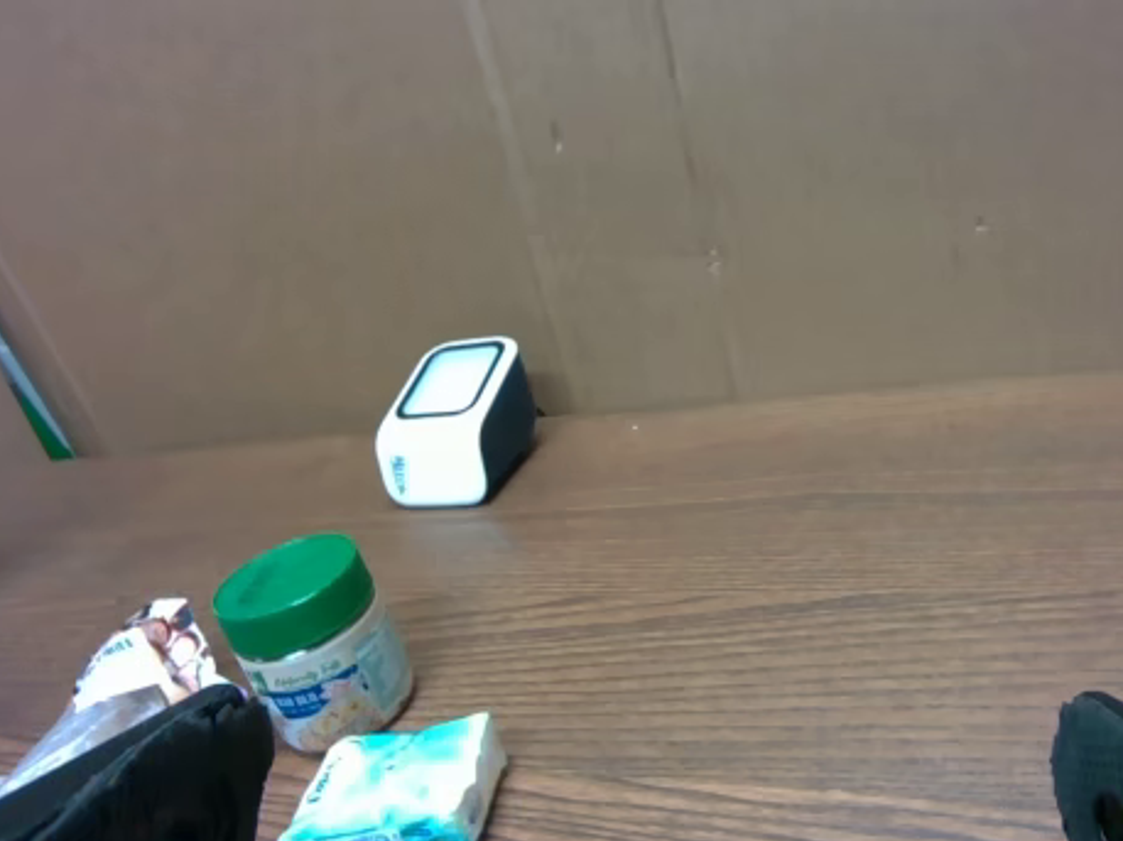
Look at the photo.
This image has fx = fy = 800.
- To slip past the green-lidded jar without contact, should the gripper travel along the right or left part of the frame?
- Right.
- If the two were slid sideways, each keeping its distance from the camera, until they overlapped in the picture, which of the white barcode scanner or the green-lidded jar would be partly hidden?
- The white barcode scanner.
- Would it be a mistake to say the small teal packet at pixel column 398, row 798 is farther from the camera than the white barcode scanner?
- Yes.
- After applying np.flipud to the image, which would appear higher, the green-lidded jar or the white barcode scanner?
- The green-lidded jar.
